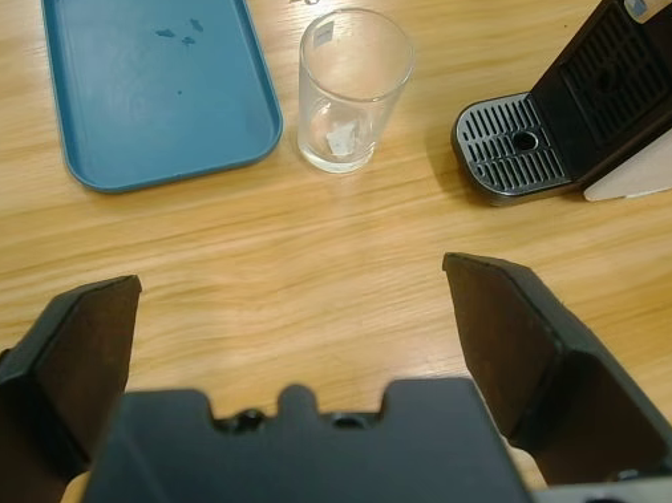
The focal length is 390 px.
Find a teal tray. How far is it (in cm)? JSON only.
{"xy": [158, 76], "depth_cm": 33.0}
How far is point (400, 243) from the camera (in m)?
0.306
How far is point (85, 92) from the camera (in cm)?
32.4
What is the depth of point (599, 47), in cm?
24.6
